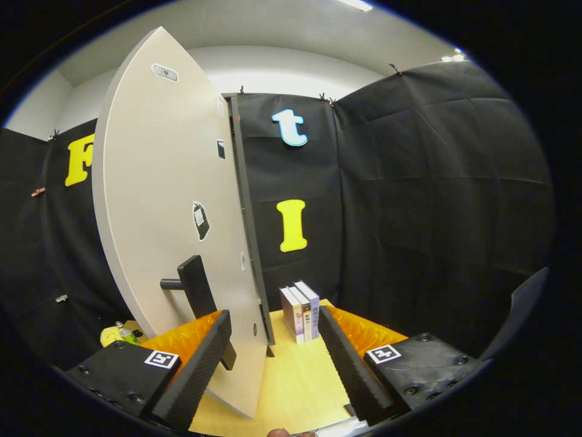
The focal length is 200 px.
does the spot at (185, 341) exceed 60 millimetres in distance from the camera
Answer yes or no.
=> yes
Which one is less deep in the scene, the spot at (299, 194) or the spot at (296, 319)?
=> the spot at (296, 319)
From where the camera sits, does the spot at (377, 107) lie nearer than the spot at (388, 355)? Answer yes or no.
=> no
